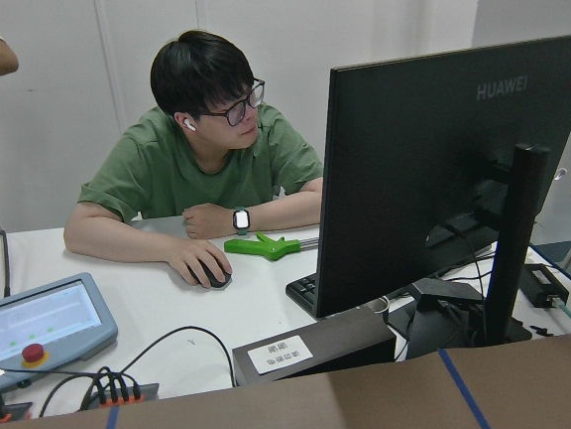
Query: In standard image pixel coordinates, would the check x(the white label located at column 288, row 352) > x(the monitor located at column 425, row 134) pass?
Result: no
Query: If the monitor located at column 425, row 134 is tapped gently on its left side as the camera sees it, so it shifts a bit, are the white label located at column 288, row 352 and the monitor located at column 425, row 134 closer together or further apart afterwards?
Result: further apart
